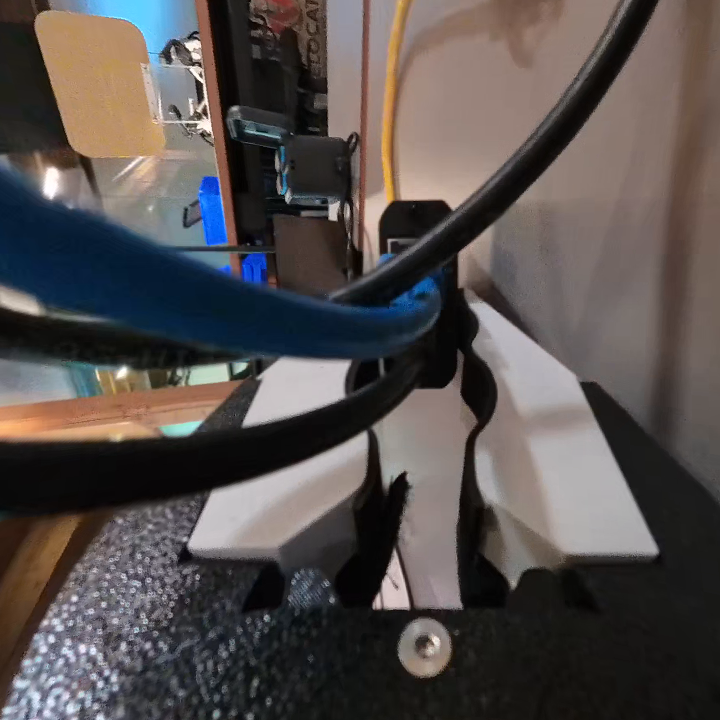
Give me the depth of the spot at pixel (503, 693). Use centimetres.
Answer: 4.6 centimetres
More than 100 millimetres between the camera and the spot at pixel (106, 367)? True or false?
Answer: False
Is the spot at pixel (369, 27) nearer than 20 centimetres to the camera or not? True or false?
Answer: False
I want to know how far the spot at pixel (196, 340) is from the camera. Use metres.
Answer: 0.047 metres
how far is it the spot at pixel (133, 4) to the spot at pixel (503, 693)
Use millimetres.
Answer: 3943 millimetres
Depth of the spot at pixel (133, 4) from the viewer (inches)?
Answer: 115.4 inches
